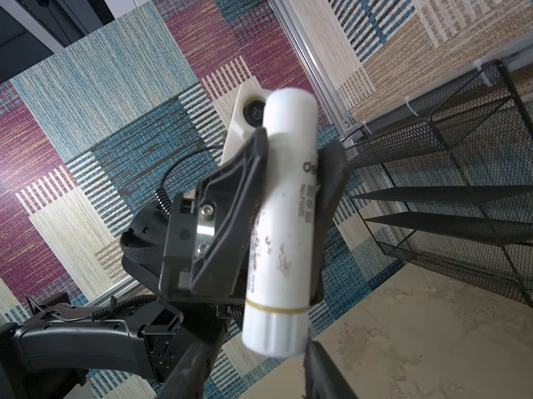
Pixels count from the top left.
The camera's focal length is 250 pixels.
For the white cylindrical tube, the width is 2.2 centimetres.
Along its longest axis, the white cylindrical tube measures 9.0 centimetres.
From the viewpoint of this photo, the white cylindrical tube is 8.4 centimetres away.
